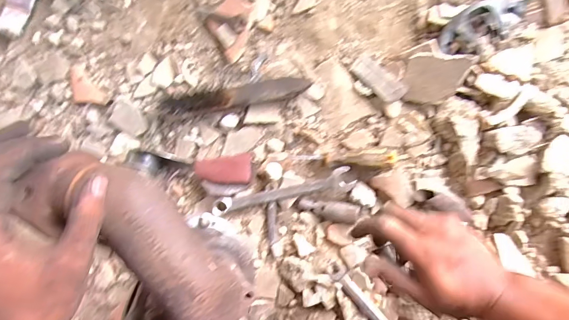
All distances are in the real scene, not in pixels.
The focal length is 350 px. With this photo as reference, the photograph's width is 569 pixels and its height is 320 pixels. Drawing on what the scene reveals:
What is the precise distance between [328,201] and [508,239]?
25.5 centimetres

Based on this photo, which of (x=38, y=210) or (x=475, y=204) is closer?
(x=38, y=210)

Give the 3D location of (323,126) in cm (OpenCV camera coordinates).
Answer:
(5.7, -4.9, 52.3)

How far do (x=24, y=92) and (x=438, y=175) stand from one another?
2.200 feet

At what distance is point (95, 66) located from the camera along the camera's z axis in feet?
1.90

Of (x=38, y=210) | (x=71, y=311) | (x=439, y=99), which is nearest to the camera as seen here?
(x=71, y=311)

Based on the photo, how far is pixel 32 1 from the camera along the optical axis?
59.3 cm

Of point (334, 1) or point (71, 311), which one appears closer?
point (71, 311)

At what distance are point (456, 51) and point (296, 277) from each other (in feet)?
1.28

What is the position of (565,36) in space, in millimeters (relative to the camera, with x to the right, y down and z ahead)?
(391, -171, 489)

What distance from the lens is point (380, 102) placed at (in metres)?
0.51

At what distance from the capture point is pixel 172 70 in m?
0.55

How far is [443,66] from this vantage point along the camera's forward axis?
467mm

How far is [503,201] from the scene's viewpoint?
482 mm

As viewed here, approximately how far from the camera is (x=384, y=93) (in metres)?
0.49

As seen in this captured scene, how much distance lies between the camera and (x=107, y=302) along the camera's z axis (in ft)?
1.83

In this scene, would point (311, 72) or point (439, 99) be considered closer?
point (439, 99)

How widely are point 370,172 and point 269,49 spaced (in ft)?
0.80

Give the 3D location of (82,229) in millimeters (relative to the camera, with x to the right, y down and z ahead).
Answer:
(-131, 45, 227)

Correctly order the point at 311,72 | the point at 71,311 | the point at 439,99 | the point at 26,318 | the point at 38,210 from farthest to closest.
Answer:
the point at 311,72 → the point at 439,99 → the point at 38,210 → the point at 71,311 → the point at 26,318

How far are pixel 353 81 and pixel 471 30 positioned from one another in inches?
6.57

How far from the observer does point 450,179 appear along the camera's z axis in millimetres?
502

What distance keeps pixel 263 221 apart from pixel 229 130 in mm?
150
